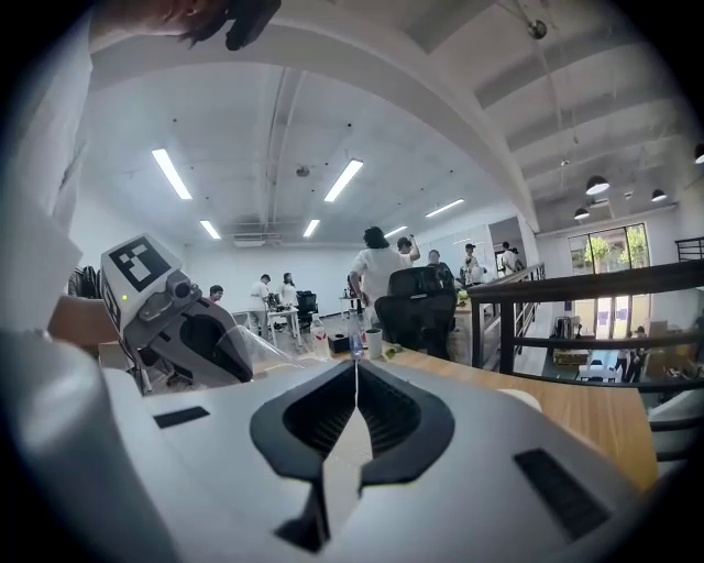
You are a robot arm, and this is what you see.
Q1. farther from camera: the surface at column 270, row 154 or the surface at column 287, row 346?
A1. The surface at column 287, row 346

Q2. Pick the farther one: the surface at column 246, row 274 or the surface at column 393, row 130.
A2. The surface at column 246, row 274

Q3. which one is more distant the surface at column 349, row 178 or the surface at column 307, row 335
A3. The surface at column 307, row 335

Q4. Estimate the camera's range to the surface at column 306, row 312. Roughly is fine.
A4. Approximately 4.8 meters

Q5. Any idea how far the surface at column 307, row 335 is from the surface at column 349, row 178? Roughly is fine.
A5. Approximately 3.8 meters

